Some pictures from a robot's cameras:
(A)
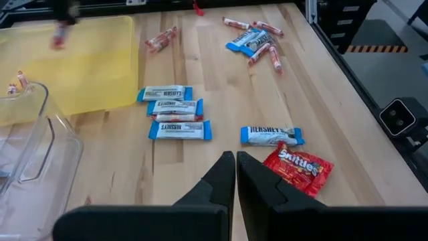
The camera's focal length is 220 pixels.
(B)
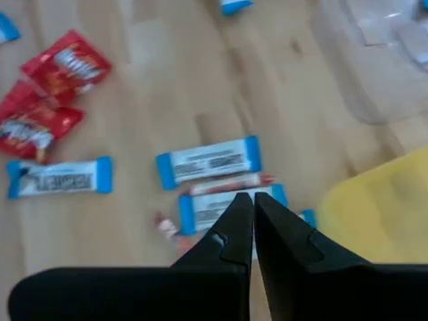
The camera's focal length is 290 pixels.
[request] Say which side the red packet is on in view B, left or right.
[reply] Left.
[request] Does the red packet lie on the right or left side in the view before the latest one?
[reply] Right.
